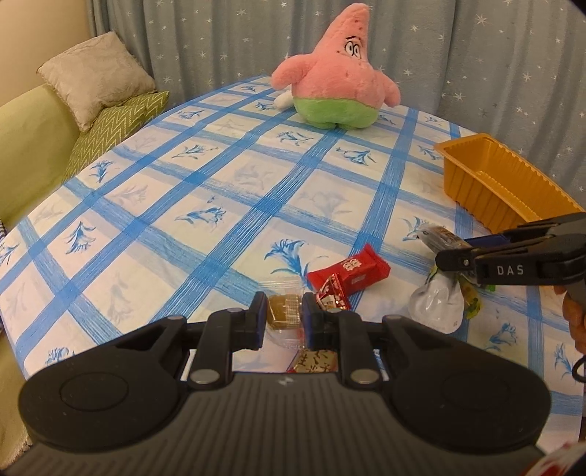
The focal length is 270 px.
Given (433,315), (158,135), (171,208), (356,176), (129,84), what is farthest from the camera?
(129,84)

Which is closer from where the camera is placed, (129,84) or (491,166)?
(491,166)

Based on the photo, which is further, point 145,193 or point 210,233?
point 145,193

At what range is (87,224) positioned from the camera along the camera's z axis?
28.4 cm

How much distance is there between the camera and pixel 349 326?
87 mm

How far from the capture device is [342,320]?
93 millimetres

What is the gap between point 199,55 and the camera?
0.838 metres

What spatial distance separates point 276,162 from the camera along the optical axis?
0.381 meters

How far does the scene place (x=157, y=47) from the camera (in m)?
0.875

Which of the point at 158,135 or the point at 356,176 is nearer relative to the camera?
the point at 356,176

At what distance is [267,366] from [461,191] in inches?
12.62

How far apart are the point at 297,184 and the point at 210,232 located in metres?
0.131

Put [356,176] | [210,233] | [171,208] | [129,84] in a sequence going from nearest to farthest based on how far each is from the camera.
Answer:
[210,233] → [171,208] → [356,176] → [129,84]

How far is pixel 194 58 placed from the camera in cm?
86.4

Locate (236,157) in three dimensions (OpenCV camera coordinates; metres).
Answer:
(-0.072, -0.109, 0.389)

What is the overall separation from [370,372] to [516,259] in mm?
136

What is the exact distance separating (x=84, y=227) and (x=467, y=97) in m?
0.914

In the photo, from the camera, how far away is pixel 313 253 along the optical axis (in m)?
0.268

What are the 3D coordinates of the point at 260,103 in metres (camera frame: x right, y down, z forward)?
(-0.053, -0.282, 0.551)

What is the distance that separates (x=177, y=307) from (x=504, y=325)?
1.058ft

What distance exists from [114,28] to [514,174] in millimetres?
1615

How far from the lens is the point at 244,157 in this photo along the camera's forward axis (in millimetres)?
390

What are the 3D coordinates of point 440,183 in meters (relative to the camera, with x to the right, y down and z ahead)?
(0.237, -0.073, 0.362)
